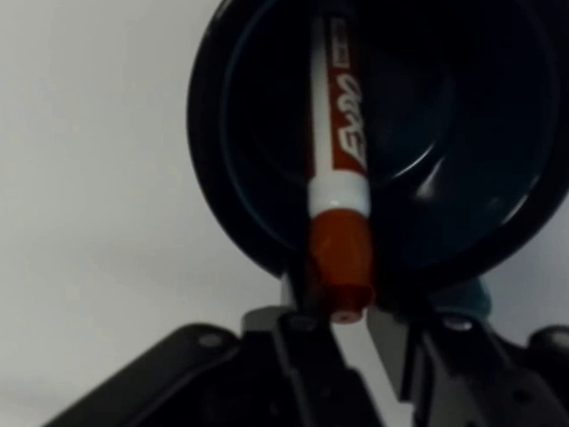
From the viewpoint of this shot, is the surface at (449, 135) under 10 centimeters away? No
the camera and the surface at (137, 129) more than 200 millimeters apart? Yes
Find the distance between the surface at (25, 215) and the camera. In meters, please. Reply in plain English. The distance between the lens and the surface at (25, 215) is 0.261 meters.
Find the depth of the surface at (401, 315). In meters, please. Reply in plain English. The surface at (401, 315) sits 0.139 meters from the camera.
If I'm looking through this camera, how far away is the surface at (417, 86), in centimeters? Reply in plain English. In this image, the depth of the surface at (417, 86) is roughly 24.3 centimeters.
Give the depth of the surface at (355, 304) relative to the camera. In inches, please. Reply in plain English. The depth of the surface at (355, 304) is 6.3 inches.
